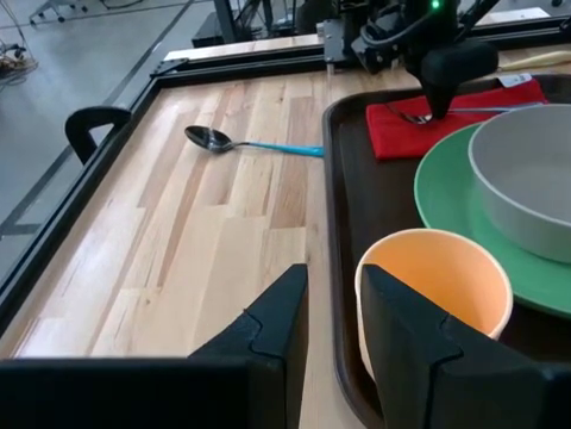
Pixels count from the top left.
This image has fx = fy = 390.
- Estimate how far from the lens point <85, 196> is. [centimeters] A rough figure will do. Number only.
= 50
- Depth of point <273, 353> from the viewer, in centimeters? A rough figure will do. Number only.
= 6
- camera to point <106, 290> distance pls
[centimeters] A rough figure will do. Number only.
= 38
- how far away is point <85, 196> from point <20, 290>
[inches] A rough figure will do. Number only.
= 6
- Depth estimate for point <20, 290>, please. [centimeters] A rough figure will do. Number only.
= 39
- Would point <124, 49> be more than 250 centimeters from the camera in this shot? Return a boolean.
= true
